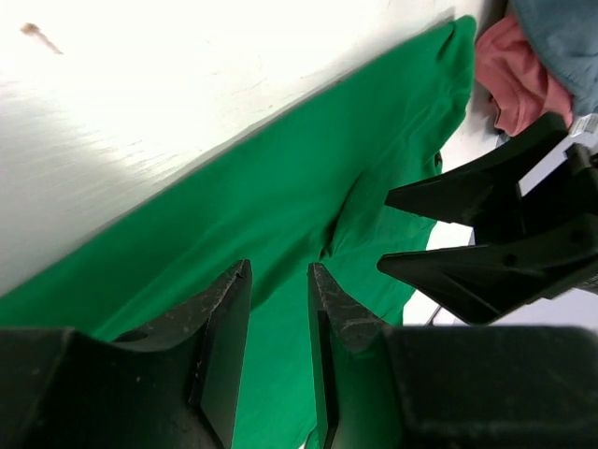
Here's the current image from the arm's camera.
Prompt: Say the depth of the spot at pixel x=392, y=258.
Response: About 240 mm.

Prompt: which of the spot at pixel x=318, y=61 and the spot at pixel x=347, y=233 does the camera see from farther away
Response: The spot at pixel x=347, y=233.

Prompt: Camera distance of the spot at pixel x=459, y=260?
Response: About 217 mm.

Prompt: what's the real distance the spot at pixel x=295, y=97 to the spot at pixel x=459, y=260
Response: About 133 mm.

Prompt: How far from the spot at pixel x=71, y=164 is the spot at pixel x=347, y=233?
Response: About 183 mm.

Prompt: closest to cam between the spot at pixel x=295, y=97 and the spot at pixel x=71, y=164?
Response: The spot at pixel x=71, y=164.

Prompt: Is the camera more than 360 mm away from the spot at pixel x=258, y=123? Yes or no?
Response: No.

